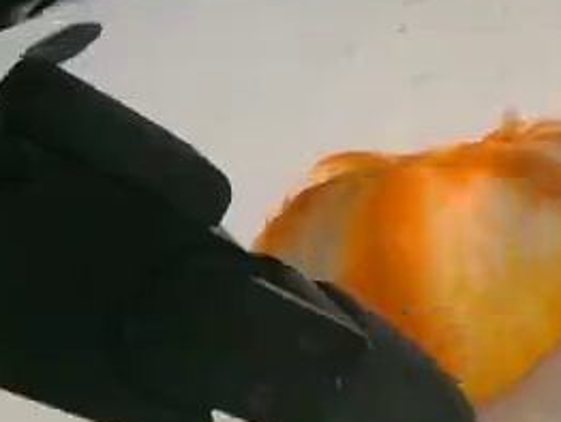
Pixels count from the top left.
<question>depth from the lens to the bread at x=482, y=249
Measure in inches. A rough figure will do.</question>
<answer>8 in</answer>
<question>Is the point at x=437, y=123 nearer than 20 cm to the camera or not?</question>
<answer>no</answer>
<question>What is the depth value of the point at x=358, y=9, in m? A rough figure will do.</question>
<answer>0.44 m</answer>
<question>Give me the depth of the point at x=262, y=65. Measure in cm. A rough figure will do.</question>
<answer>43 cm</answer>
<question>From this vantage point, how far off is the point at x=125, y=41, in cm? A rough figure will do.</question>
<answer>53 cm</answer>
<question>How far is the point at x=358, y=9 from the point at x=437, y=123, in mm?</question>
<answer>132 mm</answer>
